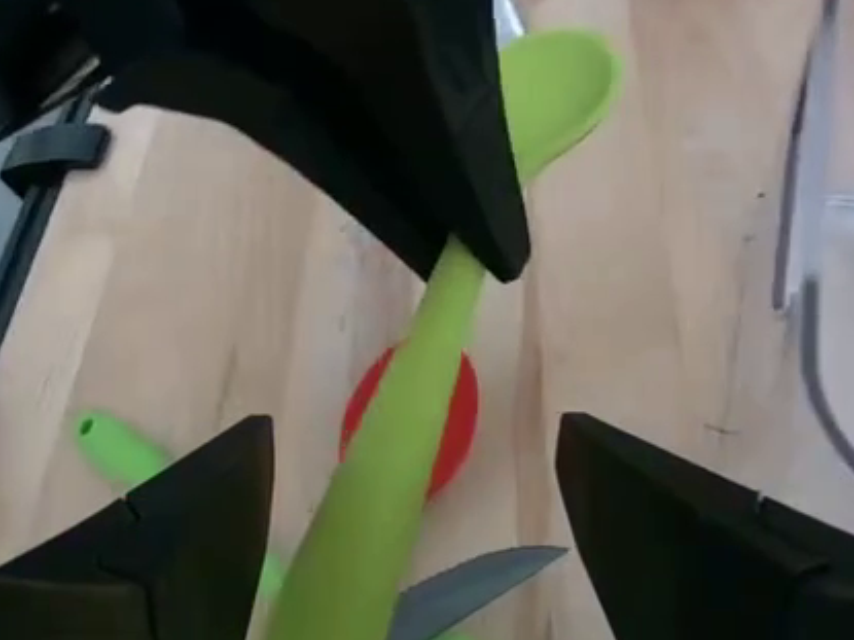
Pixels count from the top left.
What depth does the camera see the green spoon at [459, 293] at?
about 12.9 centimetres

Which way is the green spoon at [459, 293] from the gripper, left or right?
right

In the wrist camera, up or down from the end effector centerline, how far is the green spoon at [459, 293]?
up 1.7 centimetres

